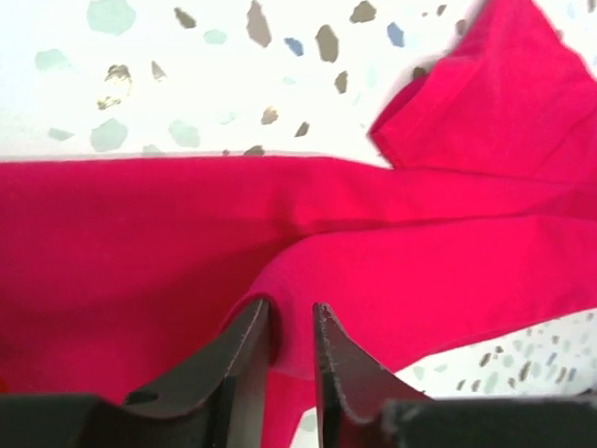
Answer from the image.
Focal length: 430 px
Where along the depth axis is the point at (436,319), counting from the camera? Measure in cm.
26.9 cm

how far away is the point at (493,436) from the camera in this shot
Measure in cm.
3.1 cm

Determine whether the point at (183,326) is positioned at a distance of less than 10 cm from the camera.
no

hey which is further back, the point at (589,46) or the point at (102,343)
the point at (589,46)

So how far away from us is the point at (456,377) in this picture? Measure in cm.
32.7 cm

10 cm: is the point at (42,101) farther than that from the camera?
yes

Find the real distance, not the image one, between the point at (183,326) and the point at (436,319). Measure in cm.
15.9 cm

